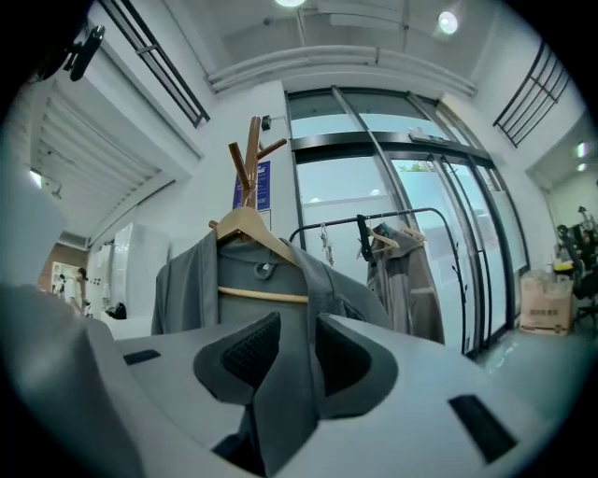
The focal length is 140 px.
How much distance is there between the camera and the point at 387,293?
2.238ft

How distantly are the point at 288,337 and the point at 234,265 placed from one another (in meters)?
0.144

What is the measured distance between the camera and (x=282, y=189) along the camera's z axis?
0.965 metres

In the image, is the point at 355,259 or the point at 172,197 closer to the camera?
the point at 355,259

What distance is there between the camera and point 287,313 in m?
0.184

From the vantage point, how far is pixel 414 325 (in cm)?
47.9

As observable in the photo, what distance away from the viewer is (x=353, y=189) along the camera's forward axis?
4.347 ft

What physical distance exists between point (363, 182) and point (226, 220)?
1.466 m

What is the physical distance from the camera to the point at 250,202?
0.897 ft

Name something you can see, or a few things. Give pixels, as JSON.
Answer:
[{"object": "hanger", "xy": [245, 224]}]

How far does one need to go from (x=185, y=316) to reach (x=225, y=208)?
3.241 ft

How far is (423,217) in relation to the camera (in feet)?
3.603

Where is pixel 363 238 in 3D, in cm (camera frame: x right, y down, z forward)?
(35.6, -2.0, 74.3)

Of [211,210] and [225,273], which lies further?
[211,210]

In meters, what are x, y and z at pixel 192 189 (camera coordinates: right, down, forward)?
(-1.066, -0.523, 1.172)

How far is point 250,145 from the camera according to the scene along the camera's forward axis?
0.323m

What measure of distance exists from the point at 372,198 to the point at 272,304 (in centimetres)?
140.3

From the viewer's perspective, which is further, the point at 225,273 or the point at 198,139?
the point at 198,139
